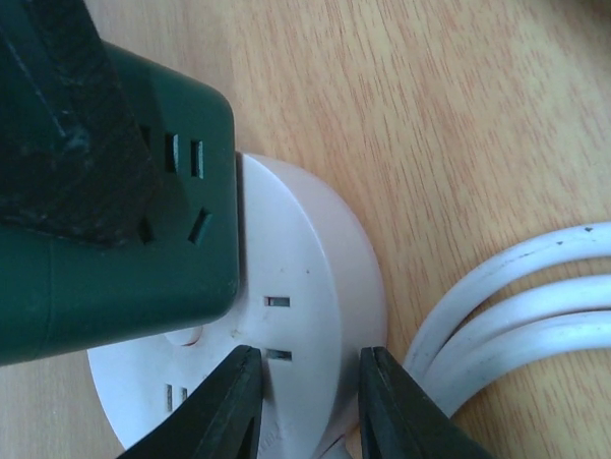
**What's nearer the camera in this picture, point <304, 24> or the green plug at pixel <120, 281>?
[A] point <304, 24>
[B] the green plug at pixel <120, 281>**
[B] the green plug at pixel <120, 281>

